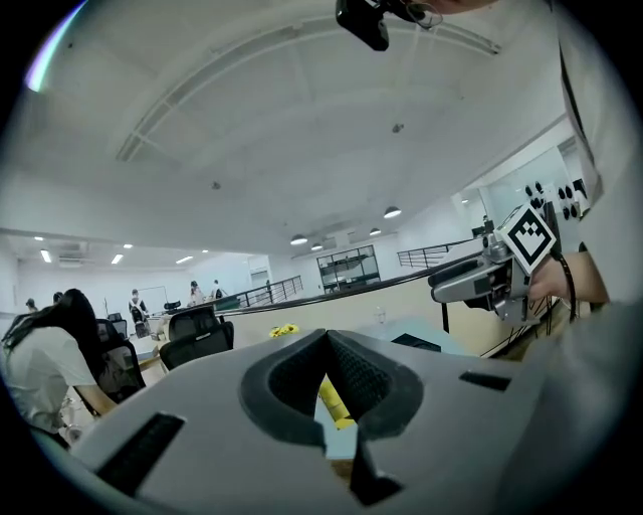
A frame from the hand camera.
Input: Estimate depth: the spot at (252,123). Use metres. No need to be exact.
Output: 1.8
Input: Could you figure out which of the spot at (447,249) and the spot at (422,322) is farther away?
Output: spot at (447,249)
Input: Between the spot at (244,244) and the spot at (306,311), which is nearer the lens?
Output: spot at (306,311)
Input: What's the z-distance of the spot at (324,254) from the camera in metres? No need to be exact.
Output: 7.1
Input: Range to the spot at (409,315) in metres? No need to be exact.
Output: 1.0
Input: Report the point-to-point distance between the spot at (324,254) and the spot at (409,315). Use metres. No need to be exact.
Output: 6.1
